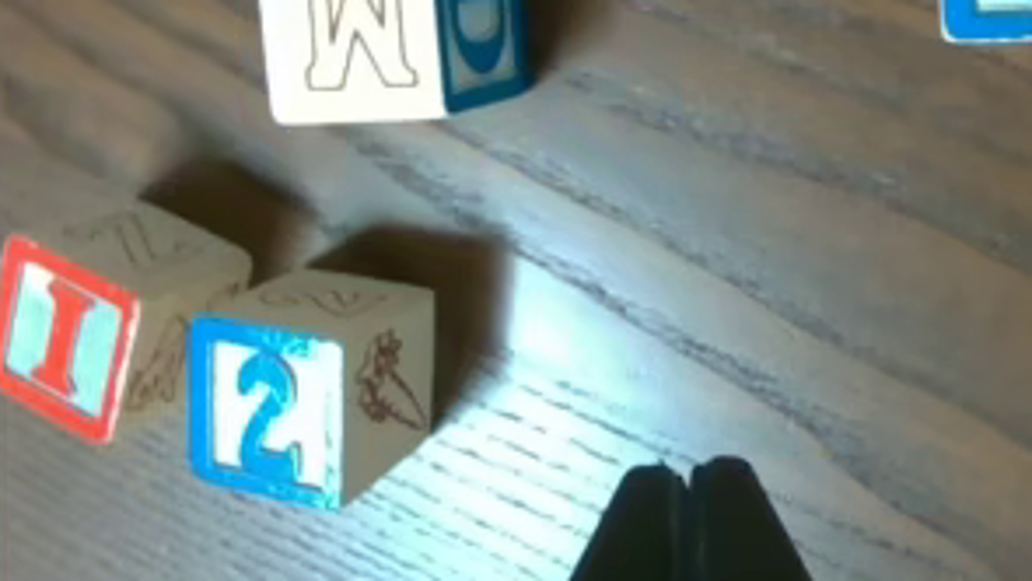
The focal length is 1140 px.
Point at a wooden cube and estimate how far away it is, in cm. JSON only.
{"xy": [110, 278], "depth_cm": 19.2}
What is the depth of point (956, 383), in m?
0.180
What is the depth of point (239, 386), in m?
0.184
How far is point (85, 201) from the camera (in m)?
0.227
